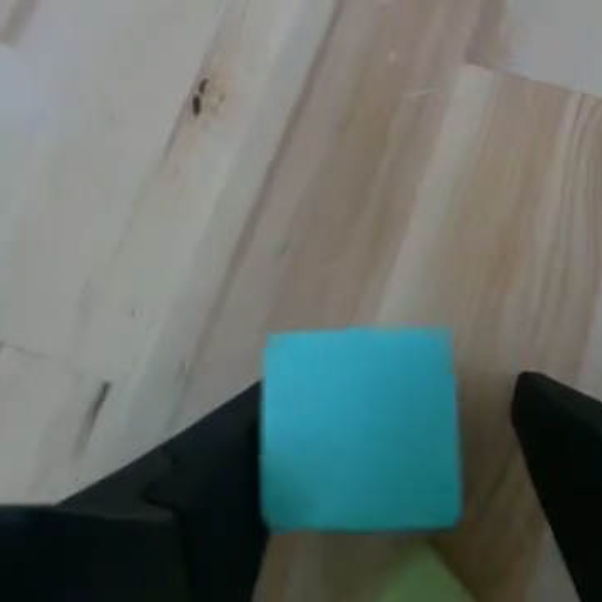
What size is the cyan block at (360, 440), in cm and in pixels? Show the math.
Real size ≈ 2.9 cm
Edge pixels: (360, 328), (360, 530)
Size in the image = 530 − 328 = 202 px
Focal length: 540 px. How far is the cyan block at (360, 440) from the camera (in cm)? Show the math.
Depth = focal length × real size / size in the image = 540 × 2.9 / 202 = 7.8 cm
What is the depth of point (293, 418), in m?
0.080
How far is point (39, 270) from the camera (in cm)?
12.1
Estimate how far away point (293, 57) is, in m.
0.132
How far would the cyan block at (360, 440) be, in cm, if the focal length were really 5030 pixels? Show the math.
Depth = focal length × real size / size in the image = 5030 × 2.9 / 202 = 72.2 cm
